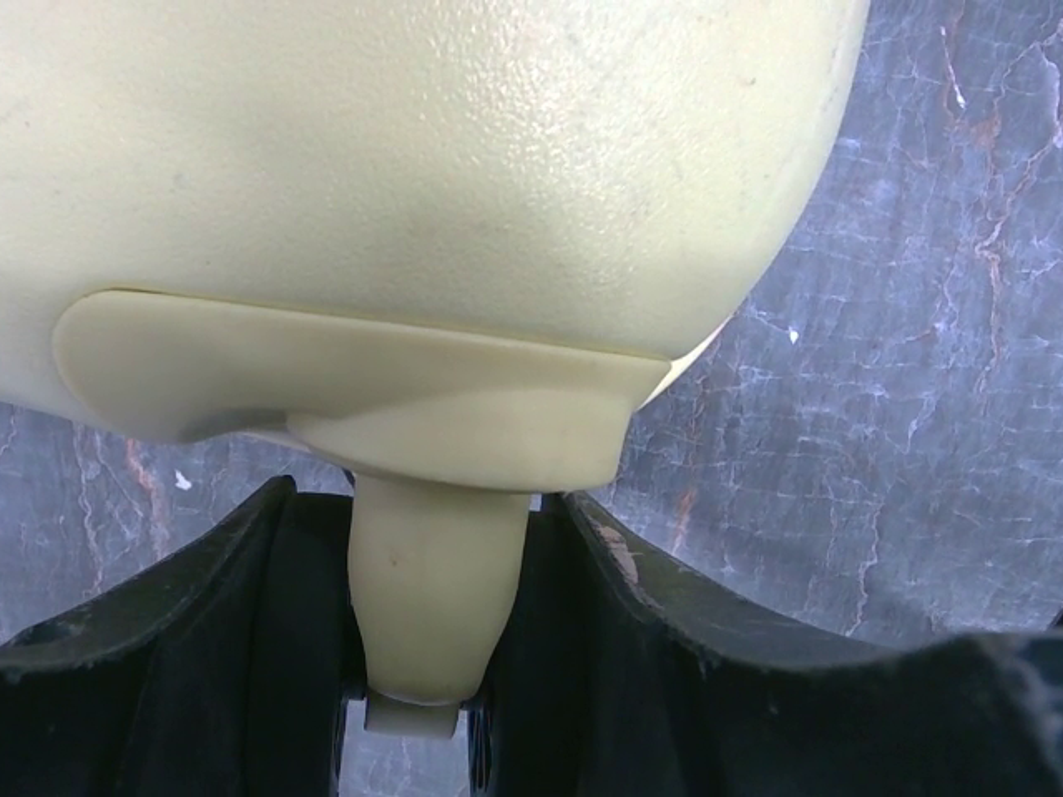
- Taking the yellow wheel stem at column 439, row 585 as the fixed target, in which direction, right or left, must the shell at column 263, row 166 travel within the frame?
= right
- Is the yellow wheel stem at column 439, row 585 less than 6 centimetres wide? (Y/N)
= Y
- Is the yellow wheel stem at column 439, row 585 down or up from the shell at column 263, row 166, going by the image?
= down
